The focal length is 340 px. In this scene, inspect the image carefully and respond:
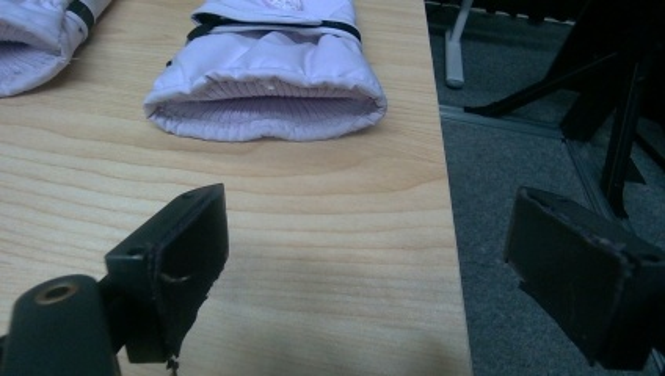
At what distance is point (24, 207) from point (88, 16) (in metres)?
0.151

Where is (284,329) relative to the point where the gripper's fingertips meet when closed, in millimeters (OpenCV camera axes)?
(-24, 41, 0)

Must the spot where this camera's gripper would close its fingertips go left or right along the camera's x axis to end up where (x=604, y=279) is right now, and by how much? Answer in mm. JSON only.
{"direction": "right", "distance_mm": 42}

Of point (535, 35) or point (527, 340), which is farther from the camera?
point (535, 35)

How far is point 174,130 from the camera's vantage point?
6.76 inches

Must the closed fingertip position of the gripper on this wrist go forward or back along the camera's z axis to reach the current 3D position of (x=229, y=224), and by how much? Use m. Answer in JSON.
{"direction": "forward", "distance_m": 0.026}

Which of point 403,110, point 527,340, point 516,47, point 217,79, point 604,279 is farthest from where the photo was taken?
point 516,47

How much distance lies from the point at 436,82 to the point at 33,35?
141.0 cm

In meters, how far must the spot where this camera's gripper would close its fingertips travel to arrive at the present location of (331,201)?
0.040

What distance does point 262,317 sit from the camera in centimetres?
11.5

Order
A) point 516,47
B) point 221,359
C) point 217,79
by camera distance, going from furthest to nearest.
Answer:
point 516,47, point 217,79, point 221,359

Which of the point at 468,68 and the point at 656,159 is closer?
the point at 656,159

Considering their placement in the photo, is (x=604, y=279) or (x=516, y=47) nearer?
(x=604, y=279)

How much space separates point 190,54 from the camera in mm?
170

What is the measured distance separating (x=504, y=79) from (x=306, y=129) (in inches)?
61.82

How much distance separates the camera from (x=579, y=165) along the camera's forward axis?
44.03 inches

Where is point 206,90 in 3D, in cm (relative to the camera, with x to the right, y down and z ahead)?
(-5.7, -4.4, 15.4)

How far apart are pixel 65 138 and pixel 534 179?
1189 millimetres

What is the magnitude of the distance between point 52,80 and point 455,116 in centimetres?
124.2

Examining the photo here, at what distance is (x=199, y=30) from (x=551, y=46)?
2.078 metres

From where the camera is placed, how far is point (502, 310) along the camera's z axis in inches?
30.67

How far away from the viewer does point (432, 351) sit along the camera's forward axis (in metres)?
0.112

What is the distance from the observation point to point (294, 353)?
108 mm

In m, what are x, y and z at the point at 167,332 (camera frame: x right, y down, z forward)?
(-0.032, 0.028, 0.065)

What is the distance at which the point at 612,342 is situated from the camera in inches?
2.48

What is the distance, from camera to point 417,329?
0.381 ft

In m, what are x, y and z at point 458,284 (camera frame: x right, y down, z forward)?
(0.048, 0.037, 0.130)
